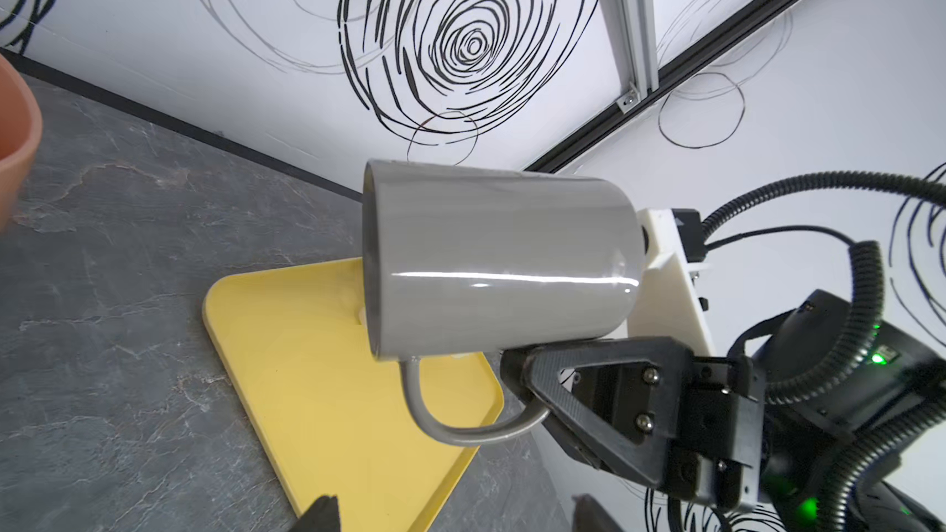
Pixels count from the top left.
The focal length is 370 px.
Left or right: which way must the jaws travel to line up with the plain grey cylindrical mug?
Right
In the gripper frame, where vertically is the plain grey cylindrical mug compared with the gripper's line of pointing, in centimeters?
3.9 centimeters up
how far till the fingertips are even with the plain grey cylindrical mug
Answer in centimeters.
6.8 centimeters
